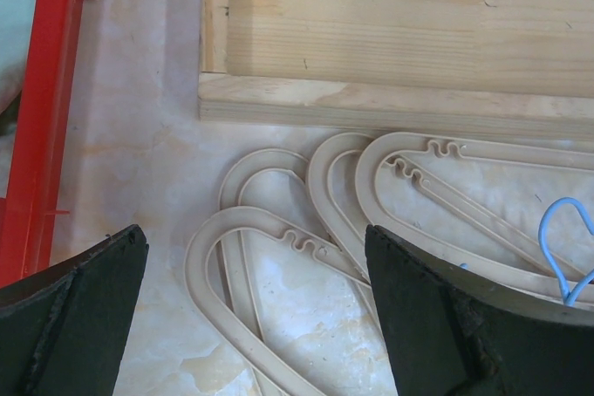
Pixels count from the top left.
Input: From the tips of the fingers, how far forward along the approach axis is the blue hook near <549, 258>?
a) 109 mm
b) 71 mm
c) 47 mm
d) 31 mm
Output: c
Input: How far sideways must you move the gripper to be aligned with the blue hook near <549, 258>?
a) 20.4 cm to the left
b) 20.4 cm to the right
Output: b
